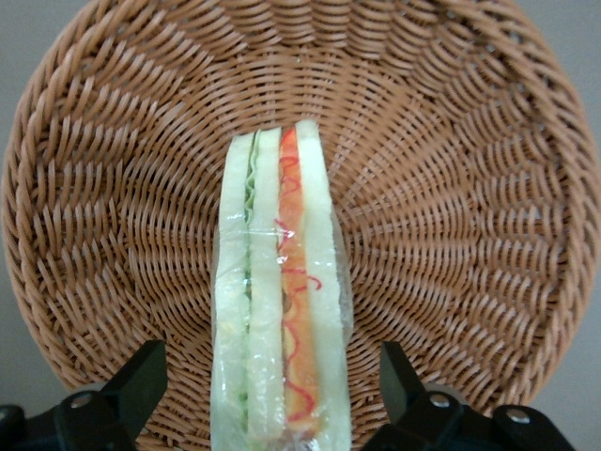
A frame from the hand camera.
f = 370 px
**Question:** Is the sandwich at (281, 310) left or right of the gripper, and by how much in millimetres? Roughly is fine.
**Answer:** Something like 4 millimetres right.

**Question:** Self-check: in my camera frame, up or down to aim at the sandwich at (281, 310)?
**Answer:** Up.

